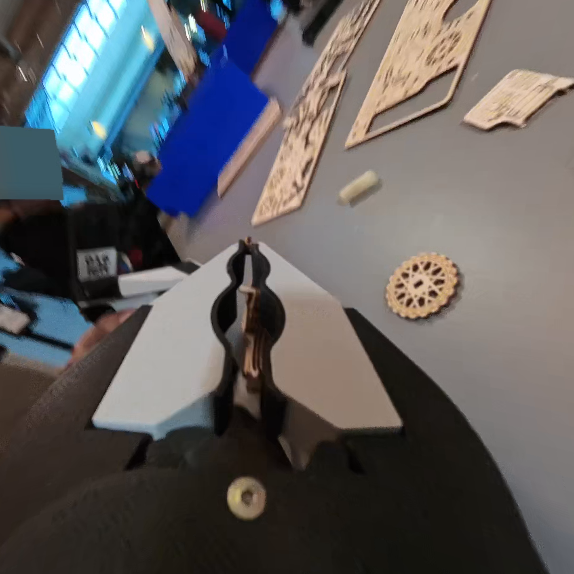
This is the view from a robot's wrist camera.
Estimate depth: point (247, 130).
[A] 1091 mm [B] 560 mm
B
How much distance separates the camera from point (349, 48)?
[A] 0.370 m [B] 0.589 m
A
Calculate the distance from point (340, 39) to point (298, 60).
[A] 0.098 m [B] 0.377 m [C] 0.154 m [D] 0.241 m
C
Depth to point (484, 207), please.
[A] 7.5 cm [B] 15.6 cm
B
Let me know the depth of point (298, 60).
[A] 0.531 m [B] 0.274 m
A
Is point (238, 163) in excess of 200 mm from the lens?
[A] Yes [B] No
A
